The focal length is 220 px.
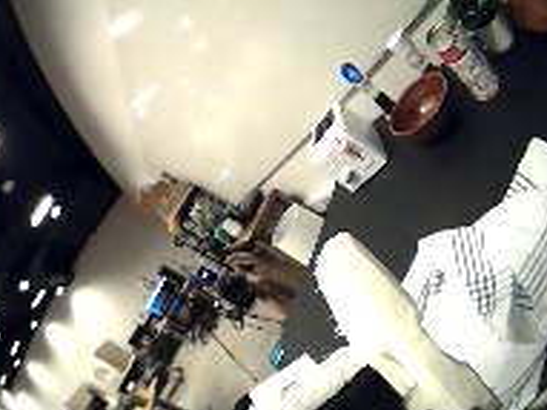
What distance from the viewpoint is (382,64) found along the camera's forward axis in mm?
616

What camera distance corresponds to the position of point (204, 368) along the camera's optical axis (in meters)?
2.72

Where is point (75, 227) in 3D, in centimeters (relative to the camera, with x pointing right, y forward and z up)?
(-494.3, 409.7, -76.5)

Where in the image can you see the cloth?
[522, 268]

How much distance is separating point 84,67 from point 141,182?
240.0 cm

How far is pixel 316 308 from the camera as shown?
1.809 feet

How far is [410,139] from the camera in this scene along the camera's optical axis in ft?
1.42

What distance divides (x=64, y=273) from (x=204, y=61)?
6711 millimetres

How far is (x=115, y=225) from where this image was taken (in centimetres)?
527.3

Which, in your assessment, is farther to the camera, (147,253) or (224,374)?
(147,253)

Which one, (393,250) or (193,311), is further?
(193,311)

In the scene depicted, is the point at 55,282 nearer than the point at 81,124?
No

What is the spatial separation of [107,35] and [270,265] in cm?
190.2

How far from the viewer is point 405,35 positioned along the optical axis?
39.3cm

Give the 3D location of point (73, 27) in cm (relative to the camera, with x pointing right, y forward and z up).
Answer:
(-144.7, 80.6, 131.3)

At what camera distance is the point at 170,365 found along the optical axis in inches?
148.93

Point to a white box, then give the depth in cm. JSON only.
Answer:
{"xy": [347, 147], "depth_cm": 58.7}

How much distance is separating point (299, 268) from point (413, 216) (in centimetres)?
115.5

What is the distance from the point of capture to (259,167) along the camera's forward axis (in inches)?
57.95
